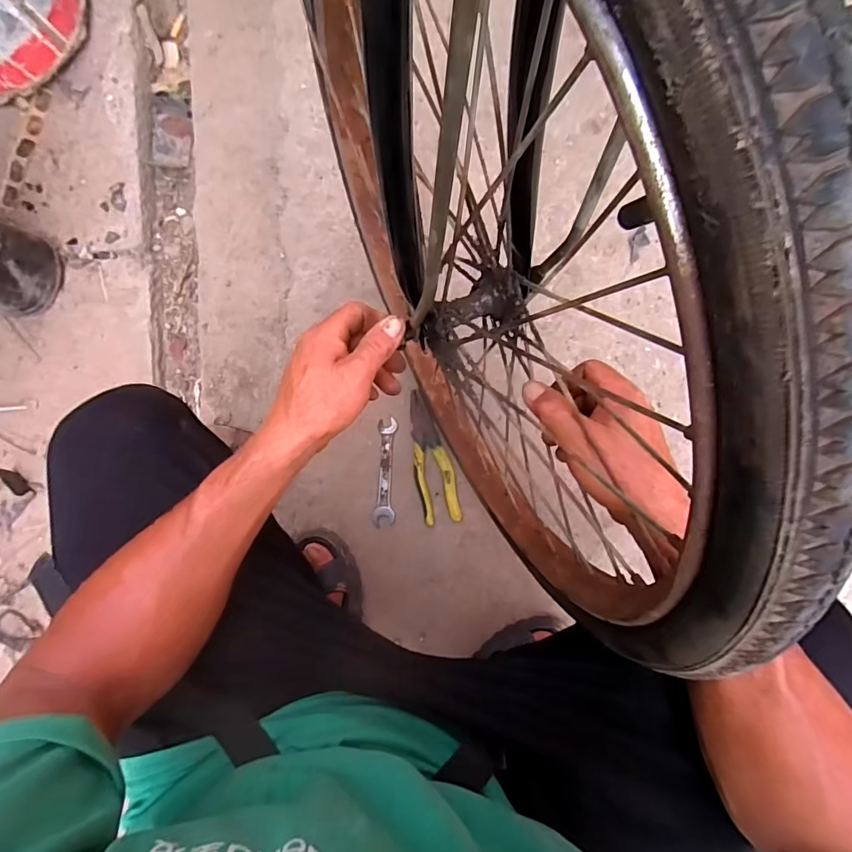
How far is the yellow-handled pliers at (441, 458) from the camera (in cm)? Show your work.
Opposite edges: (412, 391), (434, 525)
Physical size across the line of sight ≈ 19.8 cm
Apparent size = sqrt((434 - 412)^2 + (525 - 391)^2) = 136 px
Focal length ≈ 470 px
Depth = focal length * physical size / apparent size = 470 * 19.8 / 136 = 68.4 cm
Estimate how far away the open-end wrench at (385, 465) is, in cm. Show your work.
Opposite edges: (387, 417), (384, 527)
Physical size across the line of sight ≈ 16.5 cm
Apparent size = sqrt((387 - 384)^2 + (527 - 417)^2) = 110 px
Depth = focal length * physical size / apparent size = 470 * 16.5 / 110 = 70.5 cm
